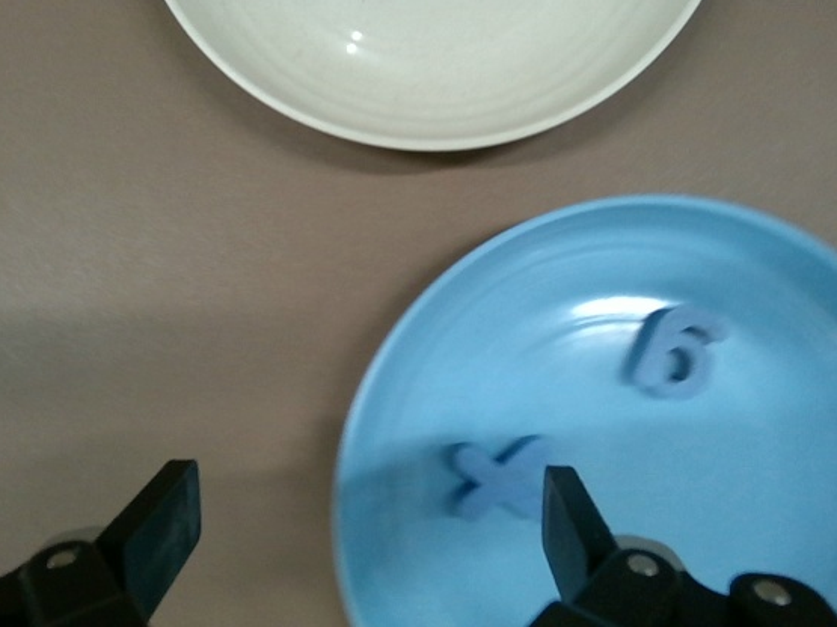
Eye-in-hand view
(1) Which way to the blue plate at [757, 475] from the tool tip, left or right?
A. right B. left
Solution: A
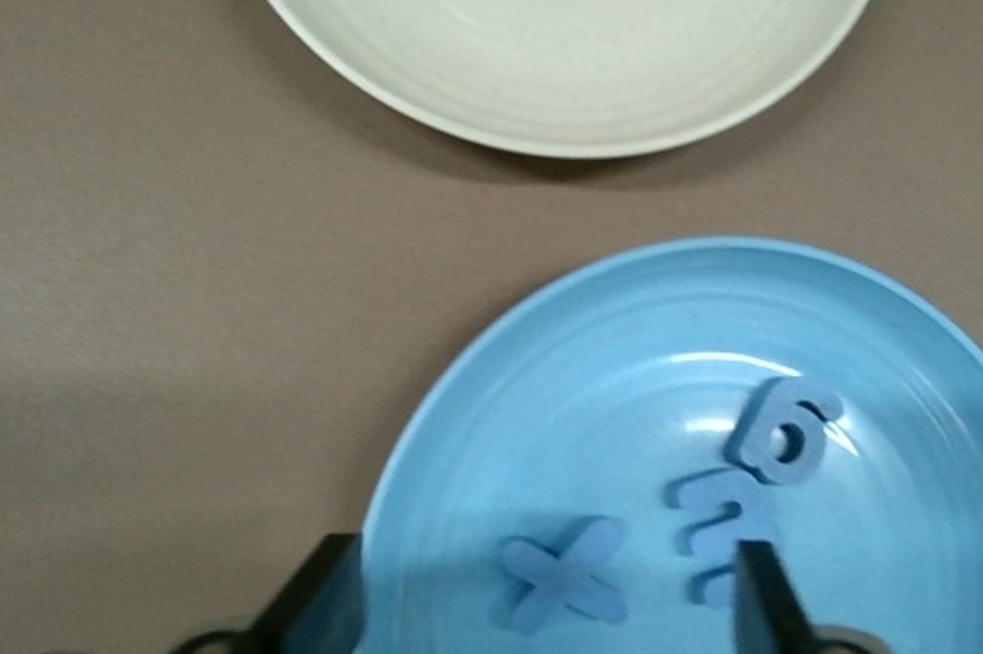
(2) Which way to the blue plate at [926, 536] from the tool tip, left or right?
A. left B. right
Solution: B
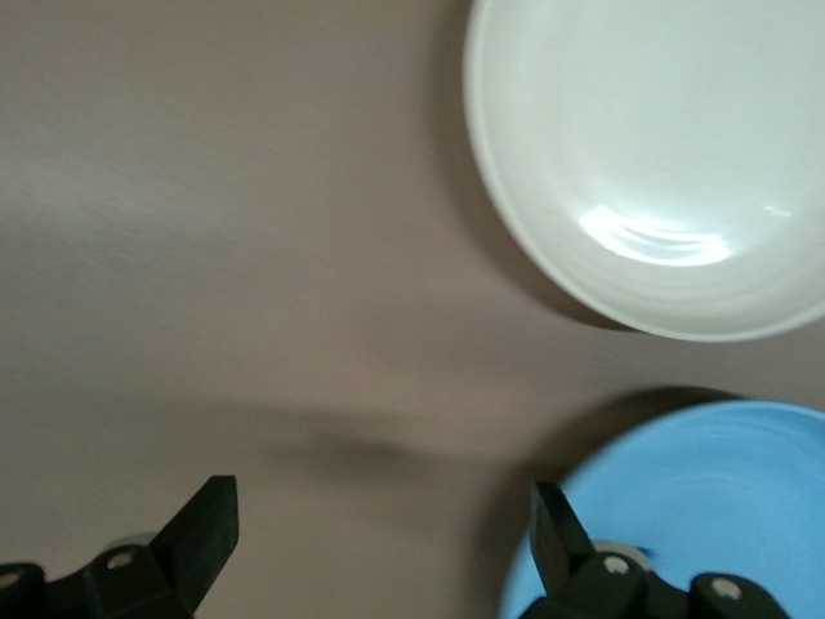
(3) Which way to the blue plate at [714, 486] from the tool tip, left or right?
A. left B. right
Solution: B
